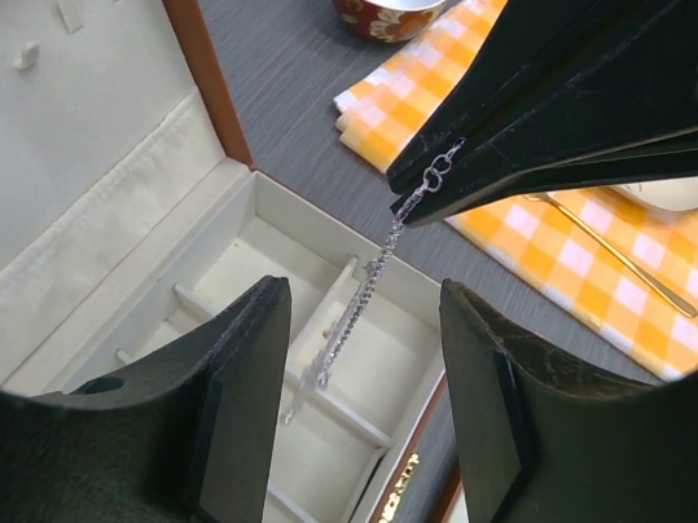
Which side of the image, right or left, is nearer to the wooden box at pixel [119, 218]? left
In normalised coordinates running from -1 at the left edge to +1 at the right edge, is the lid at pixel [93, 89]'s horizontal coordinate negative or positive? negative
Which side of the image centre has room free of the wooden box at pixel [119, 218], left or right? right
